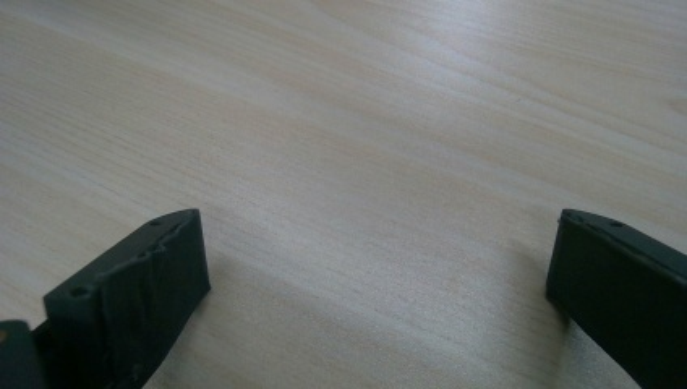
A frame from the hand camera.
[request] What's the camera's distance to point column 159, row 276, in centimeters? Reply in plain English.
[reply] Depth: 6.8 centimetres.
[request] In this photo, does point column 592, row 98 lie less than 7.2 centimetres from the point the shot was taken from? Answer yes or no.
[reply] no
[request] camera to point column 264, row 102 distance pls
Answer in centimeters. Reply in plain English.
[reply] 13.1 centimetres, roughly.
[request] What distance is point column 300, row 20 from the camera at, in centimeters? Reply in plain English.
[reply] 14.9 centimetres.
